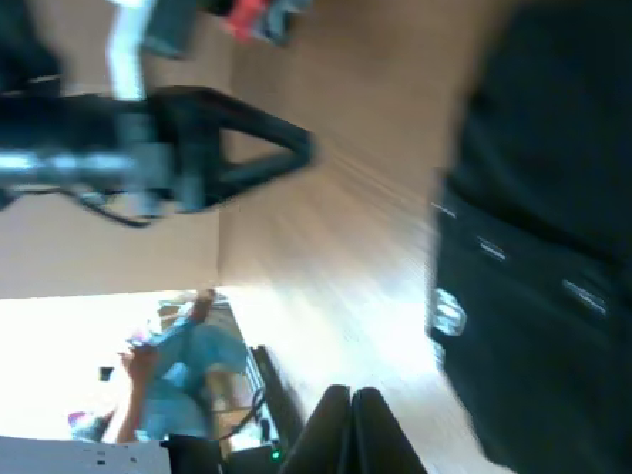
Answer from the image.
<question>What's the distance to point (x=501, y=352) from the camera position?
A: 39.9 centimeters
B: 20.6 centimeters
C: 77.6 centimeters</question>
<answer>B: 20.6 centimeters</answer>
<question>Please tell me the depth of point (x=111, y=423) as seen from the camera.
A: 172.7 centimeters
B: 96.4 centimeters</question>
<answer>A: 172.7 centimeters</answer>
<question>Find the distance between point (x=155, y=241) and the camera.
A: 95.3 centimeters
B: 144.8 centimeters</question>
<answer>A: 95.3 centimeters</answer>
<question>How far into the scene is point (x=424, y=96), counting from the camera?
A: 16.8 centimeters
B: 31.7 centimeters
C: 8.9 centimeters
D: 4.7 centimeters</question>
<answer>B: 31.7 centimeters</answer>
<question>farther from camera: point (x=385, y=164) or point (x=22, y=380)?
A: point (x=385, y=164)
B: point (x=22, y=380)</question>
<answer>B: point (x=22, y=380)</answer>
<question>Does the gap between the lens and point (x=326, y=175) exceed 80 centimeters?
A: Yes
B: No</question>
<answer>B: No</answer>
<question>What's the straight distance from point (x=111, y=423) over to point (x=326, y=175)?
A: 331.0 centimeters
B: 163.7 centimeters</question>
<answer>B: 163.7 centimeters</answer>
